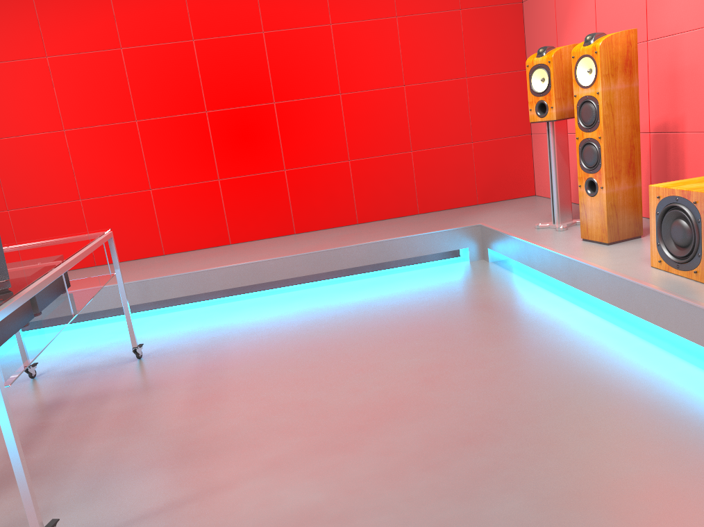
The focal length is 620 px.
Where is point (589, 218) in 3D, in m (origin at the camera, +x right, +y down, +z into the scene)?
(1.25, -0.24, 3.24)

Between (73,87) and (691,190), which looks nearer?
(691,190)

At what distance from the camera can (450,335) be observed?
2900 millimetres

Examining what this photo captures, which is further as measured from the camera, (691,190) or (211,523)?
(691,190)

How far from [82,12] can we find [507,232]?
10.6ft

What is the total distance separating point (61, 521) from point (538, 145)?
4.19 metres

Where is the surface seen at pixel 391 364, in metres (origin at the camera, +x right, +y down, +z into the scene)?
(0.17, 0.44, 2.66)

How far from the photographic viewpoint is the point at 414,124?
4774mm

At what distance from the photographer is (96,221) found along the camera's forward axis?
14.8 feet

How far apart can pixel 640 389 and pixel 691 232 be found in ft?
2.32

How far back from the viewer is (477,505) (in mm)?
1645

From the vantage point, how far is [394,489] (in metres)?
1.77

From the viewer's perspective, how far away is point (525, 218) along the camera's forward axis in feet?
13.7

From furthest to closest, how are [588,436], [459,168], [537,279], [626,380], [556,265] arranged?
[459,168], [537,279], [556,265], [626,380], [588,436]

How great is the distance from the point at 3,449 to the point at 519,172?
4041mm

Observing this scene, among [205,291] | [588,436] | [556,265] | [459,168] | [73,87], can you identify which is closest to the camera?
[588,436]

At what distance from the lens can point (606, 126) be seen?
3021 millimetres

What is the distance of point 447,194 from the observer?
4.93 m

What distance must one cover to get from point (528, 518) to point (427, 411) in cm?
67

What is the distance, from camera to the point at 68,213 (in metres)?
4.48

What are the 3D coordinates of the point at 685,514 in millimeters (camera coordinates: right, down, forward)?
(815, 615, 1502)

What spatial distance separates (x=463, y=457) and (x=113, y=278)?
2938 millimetres

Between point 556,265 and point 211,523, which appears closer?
point 211,523
